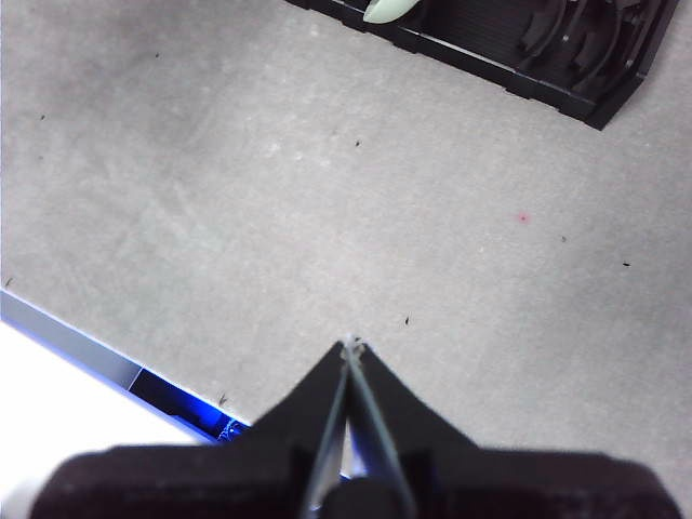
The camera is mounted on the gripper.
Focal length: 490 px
Camera-to-rack seen at (520, 54) range in millimetres? No need to be exact. Just the number. Answer: 442
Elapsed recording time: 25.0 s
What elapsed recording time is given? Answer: 25.0 s
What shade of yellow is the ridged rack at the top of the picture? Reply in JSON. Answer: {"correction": "The ridged rack at the top is not yellow.", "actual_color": "black"}
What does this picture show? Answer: A dark gripper reaches over a speckled grey surface, with part of a black rack holding a pale green item at the top and a bright white area with blue edging at the lower left.
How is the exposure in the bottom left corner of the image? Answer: It is overexposed, washed out to nearly pure white.
